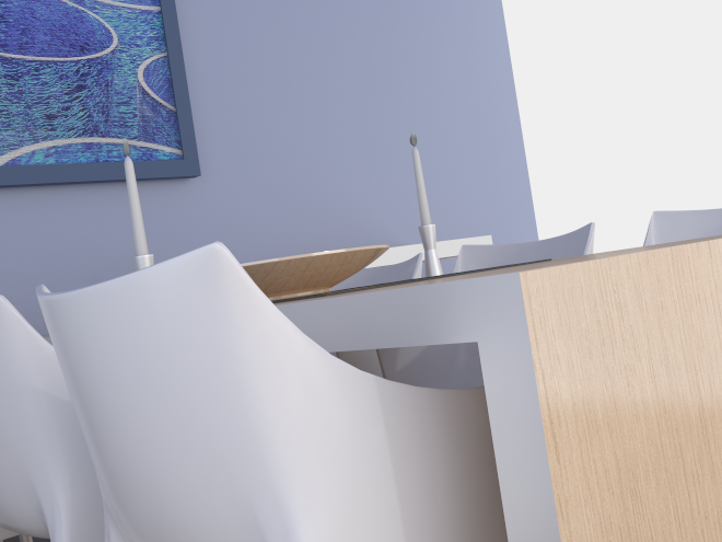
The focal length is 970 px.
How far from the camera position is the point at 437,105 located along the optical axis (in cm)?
439

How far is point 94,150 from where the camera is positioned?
3166 millimetres

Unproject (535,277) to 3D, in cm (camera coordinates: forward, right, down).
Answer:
(99, 18, 1)

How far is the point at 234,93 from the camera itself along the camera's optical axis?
365 centimetres

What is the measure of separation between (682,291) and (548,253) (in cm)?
137

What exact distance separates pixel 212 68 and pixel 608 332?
2.79 meters

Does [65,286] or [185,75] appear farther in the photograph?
[185,75]

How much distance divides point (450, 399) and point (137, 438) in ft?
1.16

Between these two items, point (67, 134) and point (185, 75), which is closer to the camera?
point (67, 134)

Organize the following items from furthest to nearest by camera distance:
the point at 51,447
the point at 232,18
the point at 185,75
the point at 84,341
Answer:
the point at 232,18 → the point at 185,75 → the point at 51,447 → the point at 84,341

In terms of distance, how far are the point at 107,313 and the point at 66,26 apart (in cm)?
240

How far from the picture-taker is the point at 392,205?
4134 mm

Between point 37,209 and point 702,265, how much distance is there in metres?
2.39

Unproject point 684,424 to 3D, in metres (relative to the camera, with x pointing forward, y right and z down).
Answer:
(1.14, 0.37, 0.18)

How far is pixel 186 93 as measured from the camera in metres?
3.42

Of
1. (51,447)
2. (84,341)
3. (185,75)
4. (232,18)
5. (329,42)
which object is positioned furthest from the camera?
(329,42)

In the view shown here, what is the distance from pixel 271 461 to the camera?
97 centimetres

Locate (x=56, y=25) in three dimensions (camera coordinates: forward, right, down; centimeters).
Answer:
(312, -99, -80)

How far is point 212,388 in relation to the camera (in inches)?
38.3

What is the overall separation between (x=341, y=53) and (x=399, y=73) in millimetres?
329

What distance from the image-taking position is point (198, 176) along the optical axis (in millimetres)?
3504

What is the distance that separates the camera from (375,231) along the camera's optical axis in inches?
160

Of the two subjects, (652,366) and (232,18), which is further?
(232,18)
